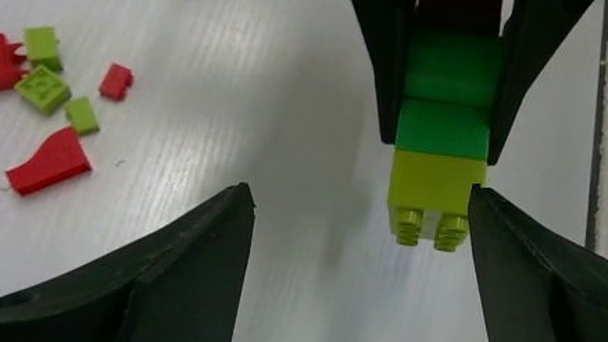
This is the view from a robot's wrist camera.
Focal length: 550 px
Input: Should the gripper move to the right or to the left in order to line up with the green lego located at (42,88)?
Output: Left
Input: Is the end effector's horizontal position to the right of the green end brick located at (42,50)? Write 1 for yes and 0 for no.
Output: 1
